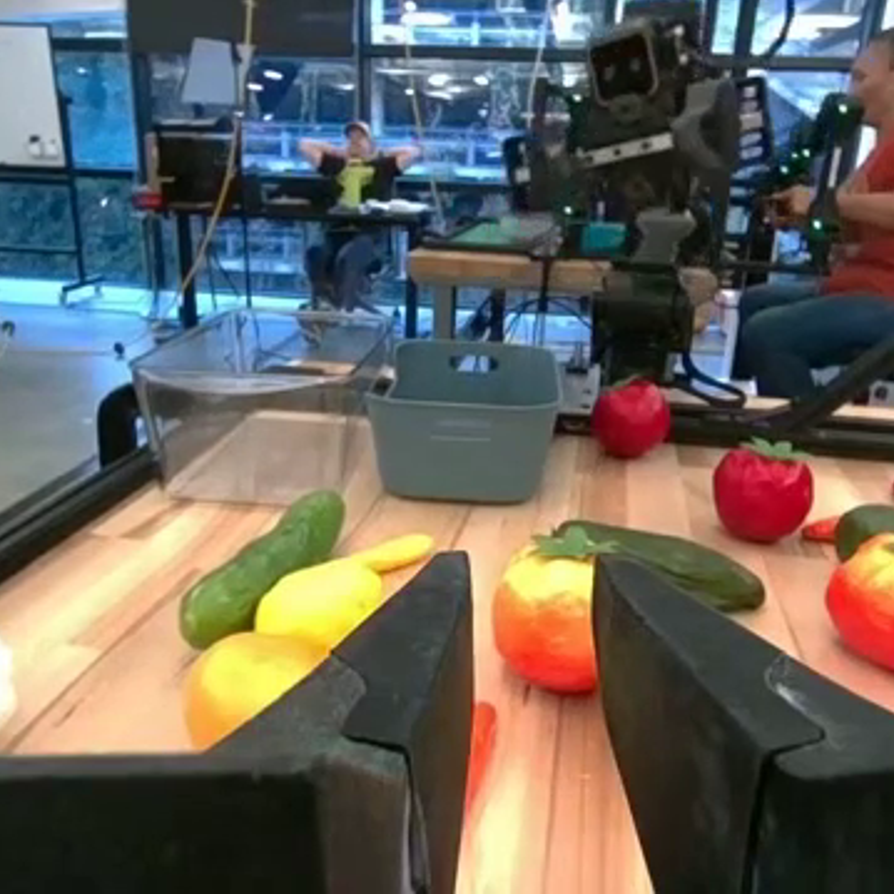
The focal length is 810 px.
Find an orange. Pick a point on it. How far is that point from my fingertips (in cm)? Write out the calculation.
Where the fingertips would meet: pixel (533, 596), depth ≈ 11.0 cm
Orange: pixel (255, 666), depth ≈ 31.5 cm
Forward = object depth - fingertip depth = 31.5 - 11.0 = 20.5 cm
Right of the fingertips ≈ -9.0 cm
Down from the fingertips ≈ 6.3 cm
Total distance = √(forward² + right² + down²) = √(20.5² + (-9.0)² + 6.3²) = 23.3 cm
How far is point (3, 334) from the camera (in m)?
4.433
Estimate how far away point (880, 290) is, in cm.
216.7
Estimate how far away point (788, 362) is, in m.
2.216
